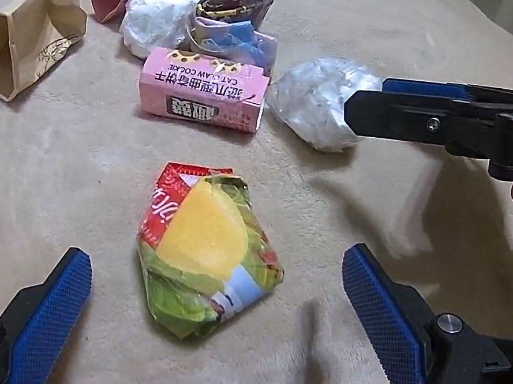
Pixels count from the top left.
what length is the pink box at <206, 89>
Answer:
Around 2.5 in long.
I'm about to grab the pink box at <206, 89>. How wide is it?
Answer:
About 1.3 in.
